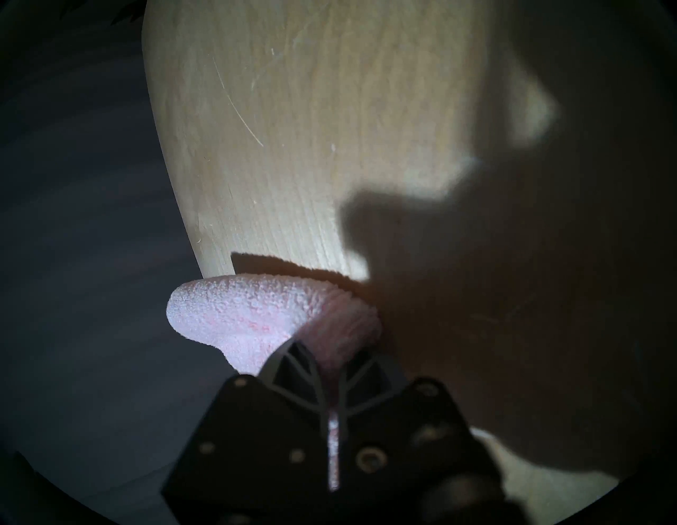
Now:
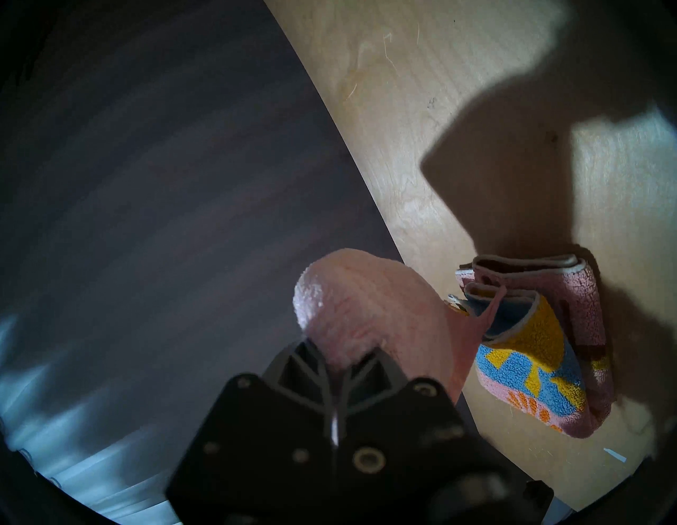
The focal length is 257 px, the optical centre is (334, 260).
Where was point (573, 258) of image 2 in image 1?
hidden
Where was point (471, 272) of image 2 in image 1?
hidden
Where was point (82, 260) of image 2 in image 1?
out of view
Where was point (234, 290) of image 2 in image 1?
[90, 354]
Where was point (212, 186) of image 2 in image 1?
[88, 240]
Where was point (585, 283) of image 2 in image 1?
hidden
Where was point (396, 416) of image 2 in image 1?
on the gripper
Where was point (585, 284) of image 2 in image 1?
hidden
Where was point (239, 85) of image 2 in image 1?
[144, 144]
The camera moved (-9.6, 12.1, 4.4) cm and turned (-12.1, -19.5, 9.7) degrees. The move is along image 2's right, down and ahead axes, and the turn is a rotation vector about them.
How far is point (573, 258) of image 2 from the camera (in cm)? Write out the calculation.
Same point in image 1: hidden, so can't triangulate
Estimated depth ≈ 16.5 cm
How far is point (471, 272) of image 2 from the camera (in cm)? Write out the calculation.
Same point in image 1: hidden, so can't triangulate
Estimated depth ≈ 27.9 cm
